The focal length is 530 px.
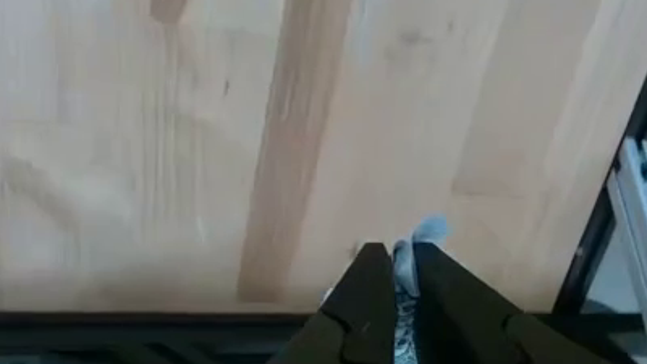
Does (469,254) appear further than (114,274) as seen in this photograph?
Yes

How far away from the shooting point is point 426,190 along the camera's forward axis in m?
0.238

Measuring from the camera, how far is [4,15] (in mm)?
170

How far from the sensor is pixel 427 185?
0.237 m

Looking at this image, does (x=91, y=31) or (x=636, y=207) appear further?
(x=636, y=207)

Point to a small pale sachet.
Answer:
[426, 230]

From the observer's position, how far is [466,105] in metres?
0.226

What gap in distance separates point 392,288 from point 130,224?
0.509ft

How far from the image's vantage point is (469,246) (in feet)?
0.848

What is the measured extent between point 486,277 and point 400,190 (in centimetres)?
7.6

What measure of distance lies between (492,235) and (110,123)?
181mm

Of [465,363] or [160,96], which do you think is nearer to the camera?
[465,363]

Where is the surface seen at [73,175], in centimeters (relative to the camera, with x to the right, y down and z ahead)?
(-9.3, -0.2, 19.9)

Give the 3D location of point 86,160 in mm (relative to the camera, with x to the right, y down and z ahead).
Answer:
(-87, -8, 197)

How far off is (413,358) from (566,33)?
0.185 metres

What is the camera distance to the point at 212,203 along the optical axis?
0.704ft

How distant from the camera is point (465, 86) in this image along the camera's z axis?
0.222 m

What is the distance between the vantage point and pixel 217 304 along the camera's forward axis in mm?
235
